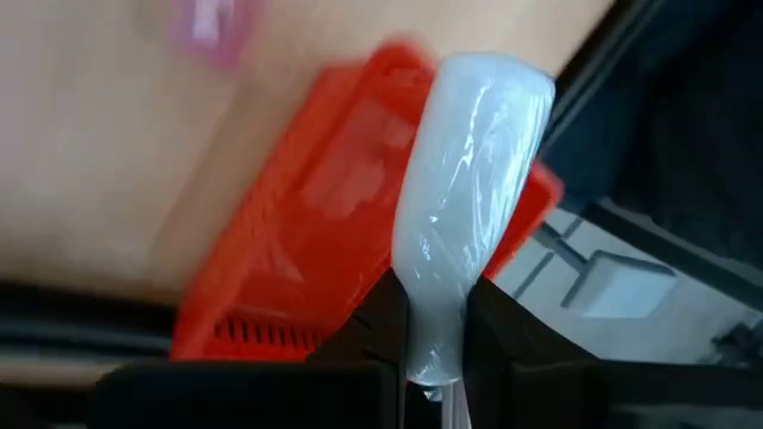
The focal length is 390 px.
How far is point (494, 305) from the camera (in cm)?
8.0
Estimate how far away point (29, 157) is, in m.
0.124
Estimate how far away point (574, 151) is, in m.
0.262
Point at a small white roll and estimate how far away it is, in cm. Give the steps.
Pixel: (491, 95)
Edges: (401, 199), (503, 233)
Span in the image = √((503 - 401)² + (233 - 199)²) = 108 px
Actual span ≈ 2.3 cm
Distance = focal length · actual span / span in the image = 390 · 2.3 / 108 = 8.3 cm
